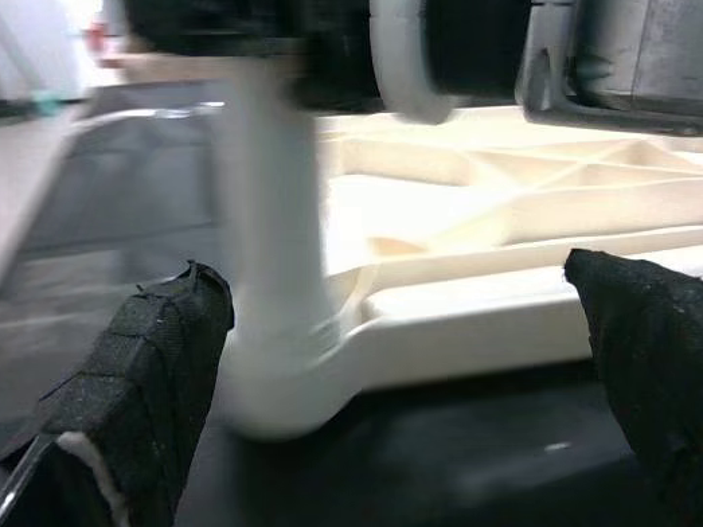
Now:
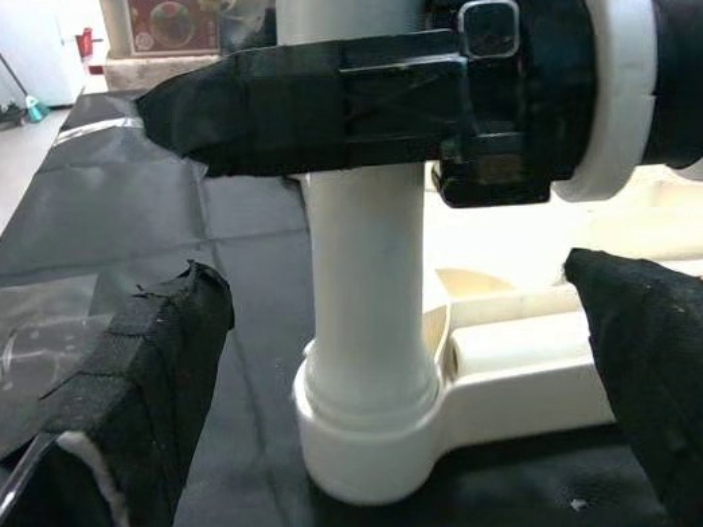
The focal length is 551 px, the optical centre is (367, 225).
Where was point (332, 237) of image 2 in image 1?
moved
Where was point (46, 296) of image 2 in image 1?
[69, 269]
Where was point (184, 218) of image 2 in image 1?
[197, 201]
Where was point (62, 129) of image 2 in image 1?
[75, 121]
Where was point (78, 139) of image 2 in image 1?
[95, 127]
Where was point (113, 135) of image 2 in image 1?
[128, 123]
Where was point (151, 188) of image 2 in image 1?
[165, 173]
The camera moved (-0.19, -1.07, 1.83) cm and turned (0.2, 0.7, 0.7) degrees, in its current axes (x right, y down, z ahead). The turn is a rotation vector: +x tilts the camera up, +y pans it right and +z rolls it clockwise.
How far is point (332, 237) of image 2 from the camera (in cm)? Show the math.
In image 1: it moved, so can't triangulate
Depth ≈ 16.4 cm
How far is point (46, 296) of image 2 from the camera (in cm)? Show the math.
In image 1: (69, 269)
Lens distortion: small
Corrected for the turn = (69, 269) rotated by (-0.2, -0.7, -0.7) degrees = (61, 275)
Shift in y = 275 − 296 = -21 px
Pixels from centre = 275 − 225 = 50 px
Depth = (focal length × move down − pixels from centre × move ahead) ÷ shift = (551 × (-1.07) − 50 × 1.83) ÷ (-21) = (-589.57 − 91.5) ÷ (-21) = -681.07 ÷ (-21) = 32.4 cm
